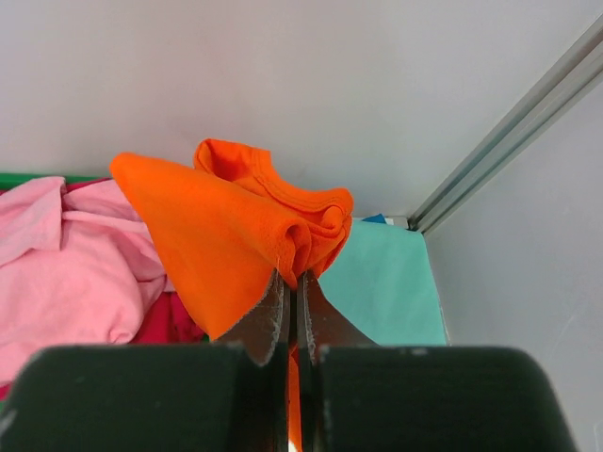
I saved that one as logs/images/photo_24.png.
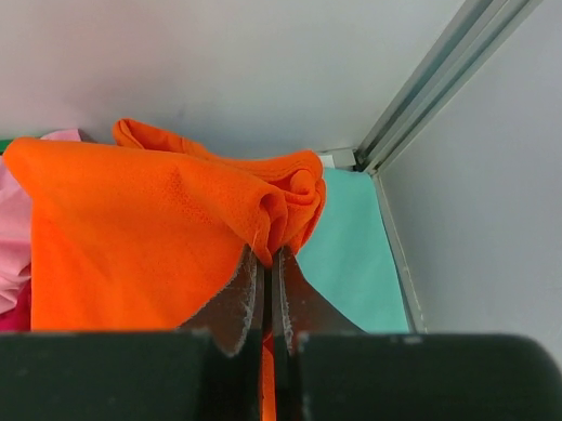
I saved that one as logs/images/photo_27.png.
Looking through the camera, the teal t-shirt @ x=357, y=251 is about thirty-eight centimetres away.
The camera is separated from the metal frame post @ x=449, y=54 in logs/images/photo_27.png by thirty-four centimetres.
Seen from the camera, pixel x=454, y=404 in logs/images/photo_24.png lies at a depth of three centimetres.
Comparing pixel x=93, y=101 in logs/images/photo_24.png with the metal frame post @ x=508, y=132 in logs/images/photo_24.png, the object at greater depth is the metal frame post @ x=508, y=132 in logs/images/photo_24.png.
